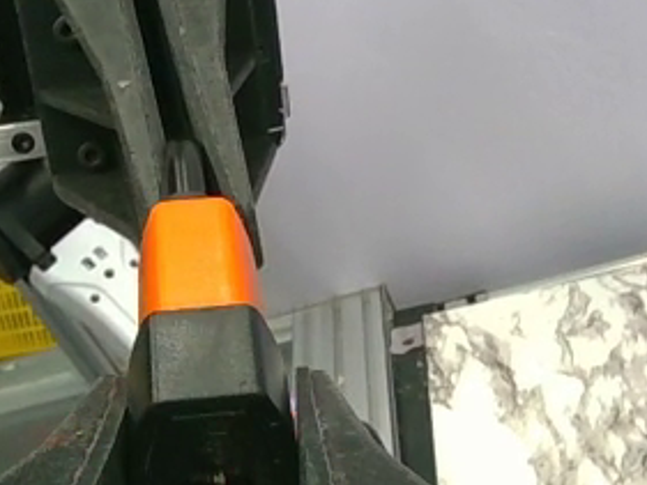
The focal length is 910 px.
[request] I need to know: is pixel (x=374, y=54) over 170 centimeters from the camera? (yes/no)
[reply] no
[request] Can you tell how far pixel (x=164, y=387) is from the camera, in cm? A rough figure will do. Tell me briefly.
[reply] In camera coordinates, pixel (x=164, y=387) has a depth of 11 centimeters.
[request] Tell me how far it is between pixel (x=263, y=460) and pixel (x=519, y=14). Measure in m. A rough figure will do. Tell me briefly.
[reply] The straight-line distance between pixel (x=263, y=460) and pixel (x=519, y=14) is 0.65 meters.
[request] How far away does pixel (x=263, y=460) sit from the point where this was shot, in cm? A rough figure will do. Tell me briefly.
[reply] Measured from the camera, pixel (x=263, y=460) is 11 centimeters away.
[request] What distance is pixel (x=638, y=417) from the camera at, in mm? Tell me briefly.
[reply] Looking through the camera, pixel (x=638, y=417) is about 686 millimeters away.
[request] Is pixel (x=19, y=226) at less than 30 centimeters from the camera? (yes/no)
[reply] no
